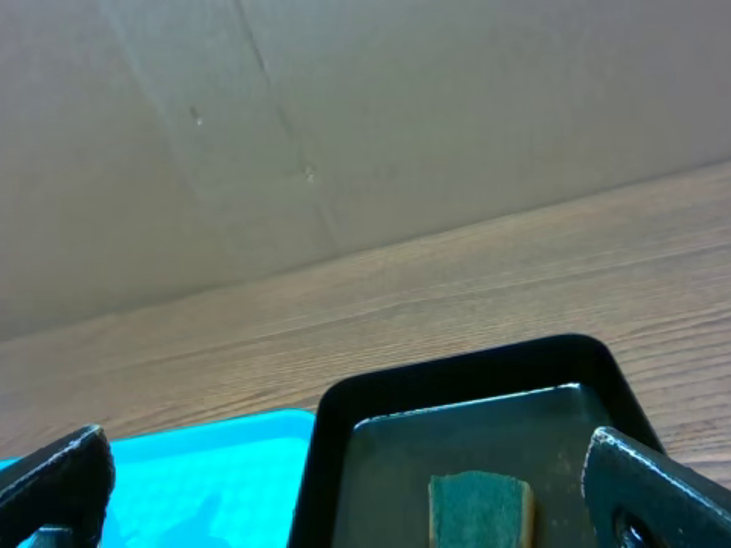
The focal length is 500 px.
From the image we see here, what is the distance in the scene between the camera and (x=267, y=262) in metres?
0.672

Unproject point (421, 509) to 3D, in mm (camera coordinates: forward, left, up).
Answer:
(285, -32, -135)

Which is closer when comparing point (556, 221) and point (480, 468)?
point (480, 468)

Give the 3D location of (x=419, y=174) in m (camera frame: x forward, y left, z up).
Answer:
(0.589, -0.064, 0.119)

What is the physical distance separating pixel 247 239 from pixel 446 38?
345mm

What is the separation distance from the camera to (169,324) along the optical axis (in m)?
0.643

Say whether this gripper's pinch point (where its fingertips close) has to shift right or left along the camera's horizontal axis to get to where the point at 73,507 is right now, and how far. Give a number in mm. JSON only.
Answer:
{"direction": "left", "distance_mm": 45}

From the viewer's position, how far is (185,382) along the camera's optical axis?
502 mm

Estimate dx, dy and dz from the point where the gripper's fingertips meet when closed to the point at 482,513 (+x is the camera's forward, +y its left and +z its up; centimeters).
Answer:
(15.2, -6.2, -8.4)

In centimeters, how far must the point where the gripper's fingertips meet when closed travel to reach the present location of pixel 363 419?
27.3

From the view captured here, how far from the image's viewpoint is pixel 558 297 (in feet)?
1.408

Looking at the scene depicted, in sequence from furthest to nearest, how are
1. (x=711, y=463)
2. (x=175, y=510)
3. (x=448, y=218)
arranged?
(x=448, y=218)
(x=175, y=510)
(x=711, y=463)

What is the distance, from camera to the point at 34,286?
759 mm

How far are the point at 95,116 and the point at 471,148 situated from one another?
0.457 m

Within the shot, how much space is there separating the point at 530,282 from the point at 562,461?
0.688 feet

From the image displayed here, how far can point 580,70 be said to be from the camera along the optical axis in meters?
0.518

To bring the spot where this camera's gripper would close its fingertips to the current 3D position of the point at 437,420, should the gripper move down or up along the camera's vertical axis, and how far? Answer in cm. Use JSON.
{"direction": "down", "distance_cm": 6.6}

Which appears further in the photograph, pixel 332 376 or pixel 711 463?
pixel 332 376

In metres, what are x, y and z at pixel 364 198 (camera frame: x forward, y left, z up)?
(0.612, 0.001, 0.093)

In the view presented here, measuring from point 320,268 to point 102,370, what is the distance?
0.963 feet

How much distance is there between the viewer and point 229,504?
1.106ft

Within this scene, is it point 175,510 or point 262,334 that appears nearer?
point 175,510

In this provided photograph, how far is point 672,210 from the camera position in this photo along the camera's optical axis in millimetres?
492

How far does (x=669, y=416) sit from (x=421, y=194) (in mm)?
372

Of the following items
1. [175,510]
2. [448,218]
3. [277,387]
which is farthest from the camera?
[448,218]

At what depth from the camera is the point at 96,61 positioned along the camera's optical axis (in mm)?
556

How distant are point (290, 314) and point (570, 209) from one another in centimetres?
33.8
